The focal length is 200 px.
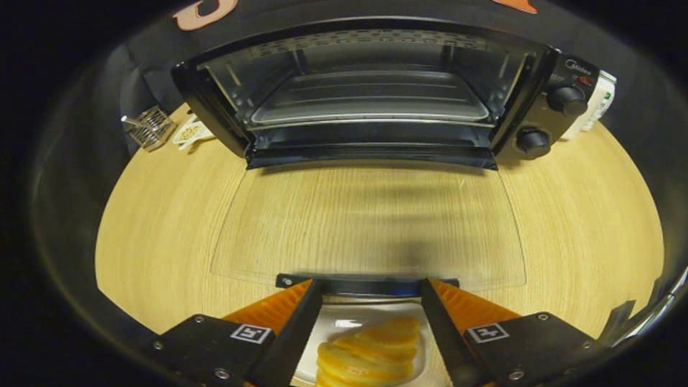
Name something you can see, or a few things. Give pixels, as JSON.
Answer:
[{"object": "croissant", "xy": [368, 357]}]

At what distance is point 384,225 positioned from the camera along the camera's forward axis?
0.766 feet

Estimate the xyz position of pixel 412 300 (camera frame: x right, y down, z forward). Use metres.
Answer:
(0.076, 0.119, 0.179)

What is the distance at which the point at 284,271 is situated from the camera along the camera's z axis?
0.214m

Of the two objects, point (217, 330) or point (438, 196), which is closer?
point (217, 330)

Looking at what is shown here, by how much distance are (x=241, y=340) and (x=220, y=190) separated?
292mm

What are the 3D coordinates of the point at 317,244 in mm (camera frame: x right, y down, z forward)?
(-32, 61, 230)

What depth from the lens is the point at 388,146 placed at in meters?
0.261

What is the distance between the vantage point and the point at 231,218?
0.255m

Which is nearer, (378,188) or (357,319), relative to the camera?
(357,319)

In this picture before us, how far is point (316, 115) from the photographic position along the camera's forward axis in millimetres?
226

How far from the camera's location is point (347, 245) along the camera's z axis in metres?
0.226

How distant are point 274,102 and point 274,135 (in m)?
0.059

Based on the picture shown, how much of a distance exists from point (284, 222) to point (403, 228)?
151 mm

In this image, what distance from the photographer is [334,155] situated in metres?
0.263

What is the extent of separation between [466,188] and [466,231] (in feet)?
0.228

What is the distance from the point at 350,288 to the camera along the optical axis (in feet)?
0.585

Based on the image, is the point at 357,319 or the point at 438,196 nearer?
the point at 357,319
